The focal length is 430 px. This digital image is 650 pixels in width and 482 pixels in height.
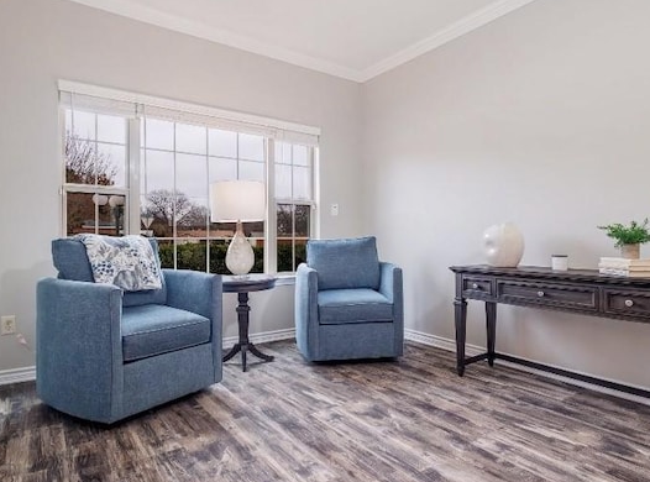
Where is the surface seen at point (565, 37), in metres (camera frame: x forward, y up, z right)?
(2.76, 1.29, 1.53)

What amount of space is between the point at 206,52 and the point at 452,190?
2265mm

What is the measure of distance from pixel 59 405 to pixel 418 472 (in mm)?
1795

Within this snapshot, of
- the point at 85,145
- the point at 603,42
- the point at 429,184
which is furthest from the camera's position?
the point at 429,184

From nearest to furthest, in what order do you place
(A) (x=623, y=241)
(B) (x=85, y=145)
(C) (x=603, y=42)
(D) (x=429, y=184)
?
1. (A) (x=623, y=241)
2. (C) (x=603, y=42)
3. (B) (x=85, y=145)
4. (D) (x=429, y=184)

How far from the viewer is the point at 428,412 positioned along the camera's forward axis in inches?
89.0

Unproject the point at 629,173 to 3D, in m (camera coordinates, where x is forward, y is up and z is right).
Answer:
(2.46, 0.38, 1.74)

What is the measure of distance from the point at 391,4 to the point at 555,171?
64.0 inches

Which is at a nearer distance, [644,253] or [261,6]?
[644,253]

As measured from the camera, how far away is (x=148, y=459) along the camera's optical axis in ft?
5.90

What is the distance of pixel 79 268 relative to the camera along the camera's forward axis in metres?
2.47

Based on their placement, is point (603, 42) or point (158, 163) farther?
point (158, 163)

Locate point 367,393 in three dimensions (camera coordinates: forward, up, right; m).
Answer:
(2.54, -0.91, 0.25)

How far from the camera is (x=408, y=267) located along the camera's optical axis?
3893mm

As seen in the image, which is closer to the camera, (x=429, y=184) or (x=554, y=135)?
(x=554, y=135)

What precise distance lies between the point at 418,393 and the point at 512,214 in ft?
4.71

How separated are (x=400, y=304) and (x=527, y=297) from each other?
915mm

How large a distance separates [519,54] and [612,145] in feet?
3.08

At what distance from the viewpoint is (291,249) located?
4.03m

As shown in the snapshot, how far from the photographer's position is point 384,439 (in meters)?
1.96

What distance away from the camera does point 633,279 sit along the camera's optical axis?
6.59 ft

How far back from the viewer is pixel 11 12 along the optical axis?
2.76 meters

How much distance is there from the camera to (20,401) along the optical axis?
243 centimetres
